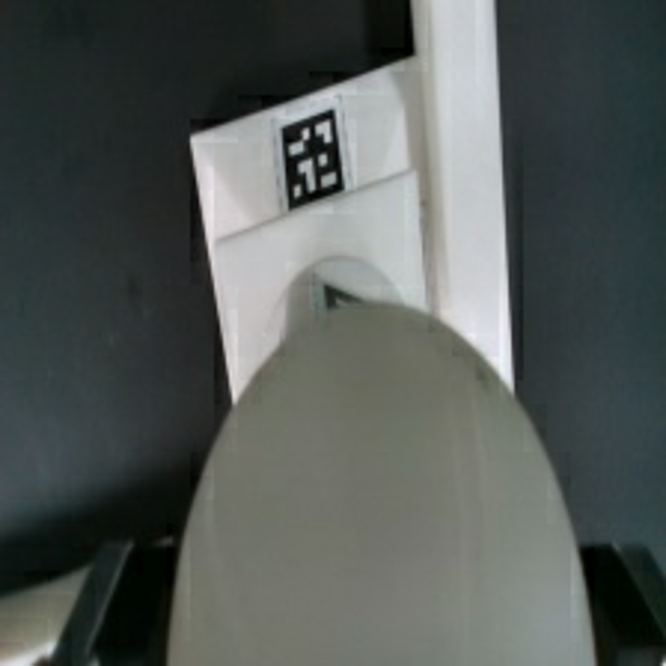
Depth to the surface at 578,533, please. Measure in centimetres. 21.6 centimetres
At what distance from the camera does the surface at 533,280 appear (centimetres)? 19.6 centimetres
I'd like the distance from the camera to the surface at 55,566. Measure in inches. 8.2 inches
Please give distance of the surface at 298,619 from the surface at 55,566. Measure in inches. 7.5 inches
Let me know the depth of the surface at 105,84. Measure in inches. 7.0 inches
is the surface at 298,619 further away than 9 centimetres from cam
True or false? false
